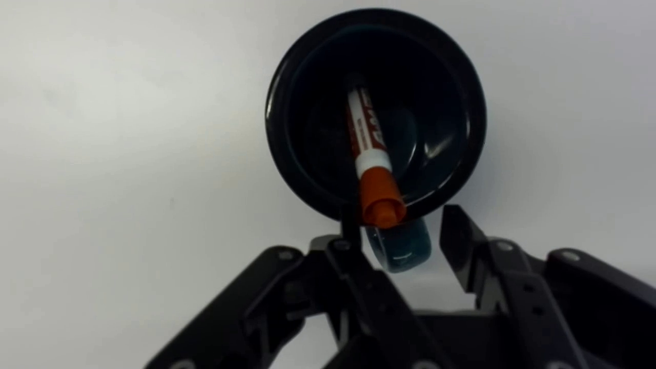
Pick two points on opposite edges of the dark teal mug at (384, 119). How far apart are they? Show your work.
Physical size ≈ 10.0 cm
Opposite edges: (313, 208), (451, 39)
Apparent size = √((451 - 313)² + (208 - 39)²) = 218 px
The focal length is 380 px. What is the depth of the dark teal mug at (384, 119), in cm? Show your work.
Distance = focal length · physical size / apparent size = 380 · 10.0 / 218 = 17.4 cm
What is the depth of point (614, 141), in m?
0.270
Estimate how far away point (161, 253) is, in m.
0.261
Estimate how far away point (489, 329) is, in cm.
9.0
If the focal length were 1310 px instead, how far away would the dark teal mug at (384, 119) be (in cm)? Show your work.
Distance = focal length · physical size / apparent size = 1310 · 10.0 / 218 = 60.1 cm
